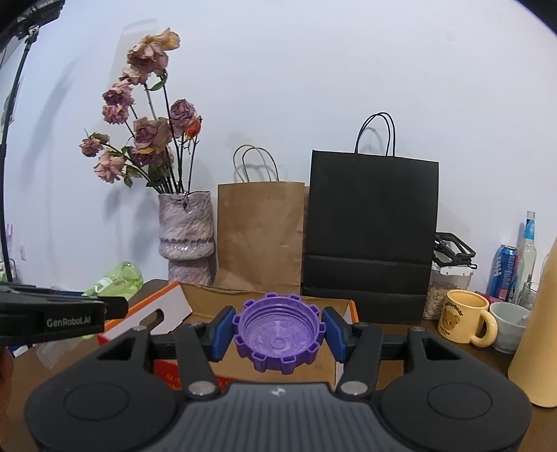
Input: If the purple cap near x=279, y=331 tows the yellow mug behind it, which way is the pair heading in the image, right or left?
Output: left
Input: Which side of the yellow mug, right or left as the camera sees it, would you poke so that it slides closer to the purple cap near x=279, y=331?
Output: right
